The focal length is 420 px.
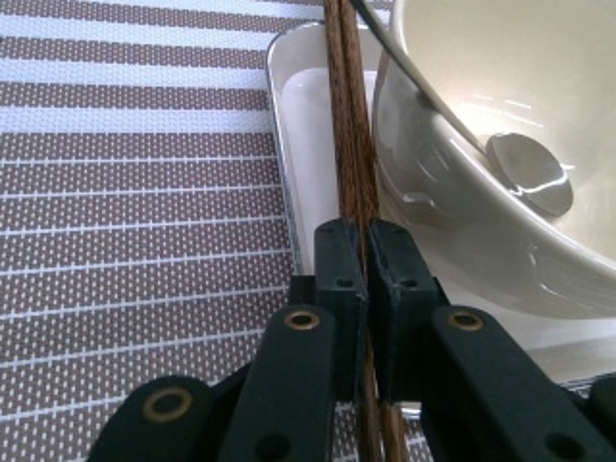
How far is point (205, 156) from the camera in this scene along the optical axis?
15.0cm

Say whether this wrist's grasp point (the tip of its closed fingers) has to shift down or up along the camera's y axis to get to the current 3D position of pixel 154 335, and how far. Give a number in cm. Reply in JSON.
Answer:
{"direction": "down", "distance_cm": 2.2}

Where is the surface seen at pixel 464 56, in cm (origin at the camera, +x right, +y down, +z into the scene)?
(5.6, -6.2, 14.7)

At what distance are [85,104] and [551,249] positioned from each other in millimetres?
153

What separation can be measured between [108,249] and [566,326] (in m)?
0.16

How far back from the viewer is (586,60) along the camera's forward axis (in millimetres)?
149

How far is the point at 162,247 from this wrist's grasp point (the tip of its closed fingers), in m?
0.06

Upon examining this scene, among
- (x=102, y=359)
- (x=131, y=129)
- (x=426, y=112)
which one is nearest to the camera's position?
(x=426, y=112)

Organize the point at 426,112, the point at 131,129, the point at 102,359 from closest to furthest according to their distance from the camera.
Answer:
the point at 426,112 < the point at 102,359 < the point at 131,129

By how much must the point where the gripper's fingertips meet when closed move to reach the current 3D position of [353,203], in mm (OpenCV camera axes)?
(1, -15, 4)

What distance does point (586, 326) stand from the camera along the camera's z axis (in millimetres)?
149

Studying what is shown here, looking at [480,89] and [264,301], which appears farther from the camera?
[480,89]

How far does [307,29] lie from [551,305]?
135mm

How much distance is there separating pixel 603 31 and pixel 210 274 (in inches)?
6.20

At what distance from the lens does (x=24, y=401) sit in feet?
0.34

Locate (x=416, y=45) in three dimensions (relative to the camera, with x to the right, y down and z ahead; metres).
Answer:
(0.034, -0.057, 0.128)

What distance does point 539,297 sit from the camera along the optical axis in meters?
0.10

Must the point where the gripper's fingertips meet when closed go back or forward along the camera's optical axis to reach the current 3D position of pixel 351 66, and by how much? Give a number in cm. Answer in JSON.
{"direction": "forward", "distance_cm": 3.5}

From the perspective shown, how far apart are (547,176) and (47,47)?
0.20 metres

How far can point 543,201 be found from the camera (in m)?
0.15

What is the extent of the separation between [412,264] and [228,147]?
0.308ft

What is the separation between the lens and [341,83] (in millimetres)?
145

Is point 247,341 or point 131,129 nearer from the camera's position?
point 247,341

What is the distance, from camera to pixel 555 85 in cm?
15.7

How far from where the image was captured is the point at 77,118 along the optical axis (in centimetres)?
14.7

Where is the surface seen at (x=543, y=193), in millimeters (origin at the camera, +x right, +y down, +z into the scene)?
(89, -14, 156)

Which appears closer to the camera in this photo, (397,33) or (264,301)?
(397,33)
